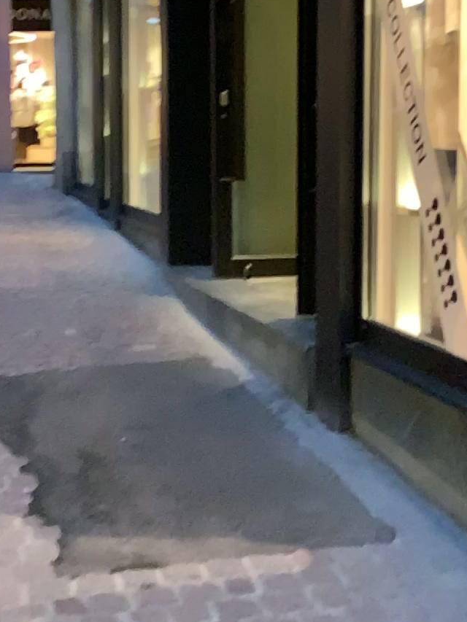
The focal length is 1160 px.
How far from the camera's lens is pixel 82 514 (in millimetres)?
3277

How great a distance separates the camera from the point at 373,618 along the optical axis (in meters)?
2.68

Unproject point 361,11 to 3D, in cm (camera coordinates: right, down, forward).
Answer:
(44, -101, 388)

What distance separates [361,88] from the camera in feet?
13.0

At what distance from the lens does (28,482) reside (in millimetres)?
3512

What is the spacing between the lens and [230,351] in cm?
472

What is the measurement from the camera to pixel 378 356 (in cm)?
383

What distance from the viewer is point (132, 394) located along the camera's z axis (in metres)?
4.27

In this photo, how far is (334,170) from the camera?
399 centimetres

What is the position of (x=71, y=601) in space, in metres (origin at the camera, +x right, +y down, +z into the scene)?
(-0.38, 0.68, 2.77)

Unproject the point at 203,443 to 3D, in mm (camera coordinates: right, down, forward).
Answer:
(-100, 434, 3850)

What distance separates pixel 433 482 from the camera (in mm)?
3384
